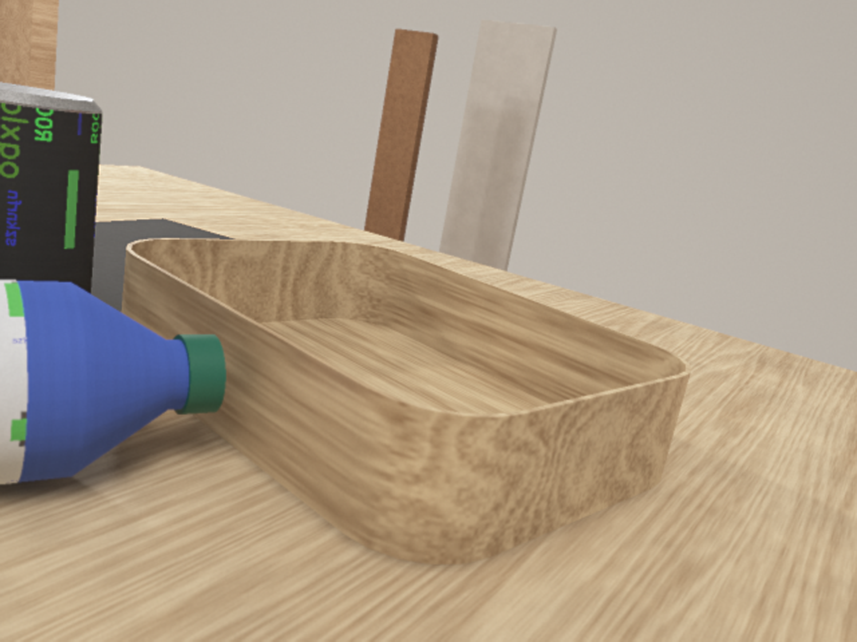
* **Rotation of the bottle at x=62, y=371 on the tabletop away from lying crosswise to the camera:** 33 deg
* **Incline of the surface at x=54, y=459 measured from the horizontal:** 62 deg
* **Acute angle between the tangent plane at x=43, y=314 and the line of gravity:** 59 deg
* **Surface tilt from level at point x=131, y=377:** 73 deg
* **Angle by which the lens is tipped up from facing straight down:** 75 deg
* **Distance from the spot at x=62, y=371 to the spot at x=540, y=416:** 6 inches
